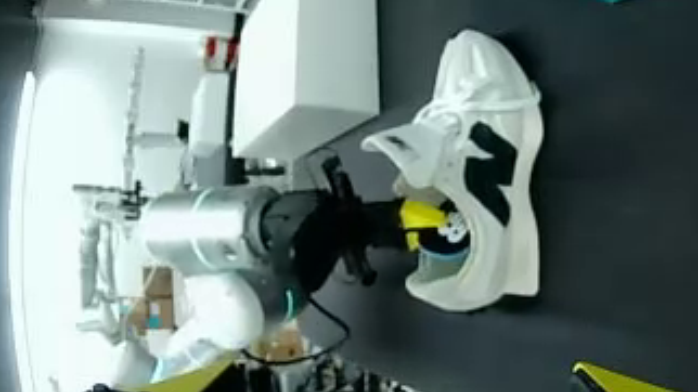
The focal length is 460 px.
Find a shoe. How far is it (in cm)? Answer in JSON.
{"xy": [471, 148], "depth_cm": 41.7}
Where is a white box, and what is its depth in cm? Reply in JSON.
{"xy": [306, 61], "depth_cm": 62.5}
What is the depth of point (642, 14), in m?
0.336
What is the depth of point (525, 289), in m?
0.431
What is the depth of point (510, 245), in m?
0.423
